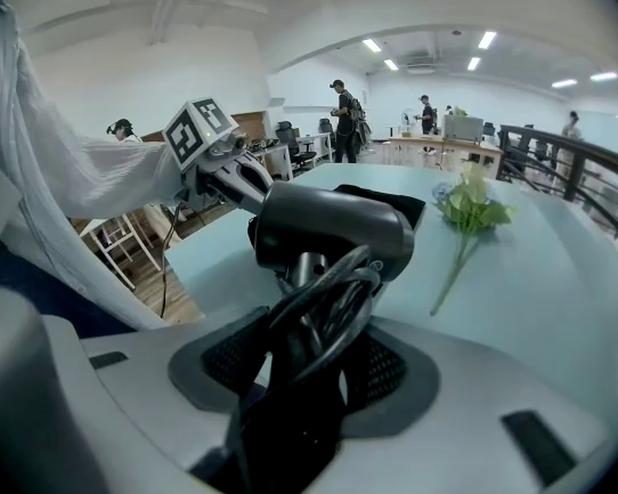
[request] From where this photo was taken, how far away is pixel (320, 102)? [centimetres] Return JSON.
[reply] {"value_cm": 347.1}
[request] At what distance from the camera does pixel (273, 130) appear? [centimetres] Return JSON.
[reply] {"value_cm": 285.2}
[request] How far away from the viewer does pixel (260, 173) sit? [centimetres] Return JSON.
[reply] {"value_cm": 24.9}
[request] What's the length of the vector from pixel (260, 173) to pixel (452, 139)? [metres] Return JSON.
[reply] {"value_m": 2.085}
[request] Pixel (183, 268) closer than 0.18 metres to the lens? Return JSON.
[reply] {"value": false}
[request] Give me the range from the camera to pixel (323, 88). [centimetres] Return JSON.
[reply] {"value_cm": 334.6}
